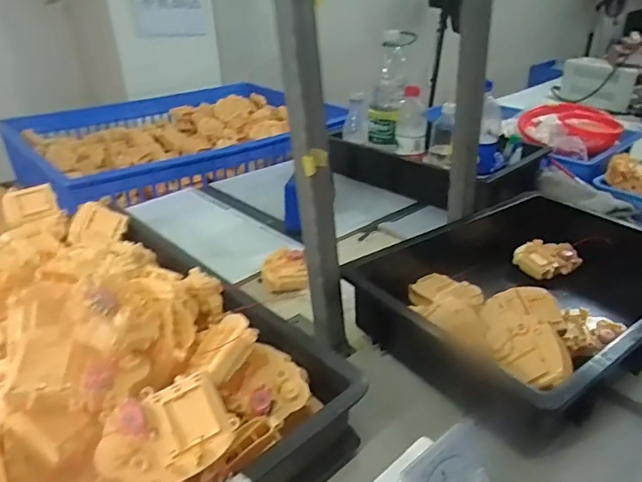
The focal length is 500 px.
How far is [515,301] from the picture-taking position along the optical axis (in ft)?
1.97

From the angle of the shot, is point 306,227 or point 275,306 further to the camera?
point 275,306

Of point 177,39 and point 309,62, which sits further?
point 177,39

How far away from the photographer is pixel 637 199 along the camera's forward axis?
3.070 ft

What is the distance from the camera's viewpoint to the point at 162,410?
393 millimetres

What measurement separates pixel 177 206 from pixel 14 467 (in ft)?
2.35

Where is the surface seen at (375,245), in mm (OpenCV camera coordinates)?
(100, 9, 909)

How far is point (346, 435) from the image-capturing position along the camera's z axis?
512mm

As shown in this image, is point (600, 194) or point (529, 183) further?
point (529, 183)

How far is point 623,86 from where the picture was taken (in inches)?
66.76

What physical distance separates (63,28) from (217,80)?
64.1 centimetres

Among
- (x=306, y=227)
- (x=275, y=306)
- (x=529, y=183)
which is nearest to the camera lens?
(x=306, y=227)

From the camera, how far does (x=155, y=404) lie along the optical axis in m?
0.39

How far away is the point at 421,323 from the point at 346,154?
64.6 cm

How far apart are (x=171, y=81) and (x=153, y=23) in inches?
8.25

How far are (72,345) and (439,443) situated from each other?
29.5cm

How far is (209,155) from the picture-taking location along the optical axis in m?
1.17

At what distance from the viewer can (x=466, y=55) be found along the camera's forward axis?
684 mm

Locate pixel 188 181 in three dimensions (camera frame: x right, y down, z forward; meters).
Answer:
(-0.307, -0.137, 1.176)

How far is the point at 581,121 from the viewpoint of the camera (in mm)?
1273

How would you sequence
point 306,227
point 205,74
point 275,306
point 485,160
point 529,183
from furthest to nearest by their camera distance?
point 205,74 → point 529,183 → point 485,160 → point 275,306 → point 306,227

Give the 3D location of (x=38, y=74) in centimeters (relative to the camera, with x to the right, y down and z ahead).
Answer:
(-117.1, -68.8, 212.6)

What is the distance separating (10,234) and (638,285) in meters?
0.95
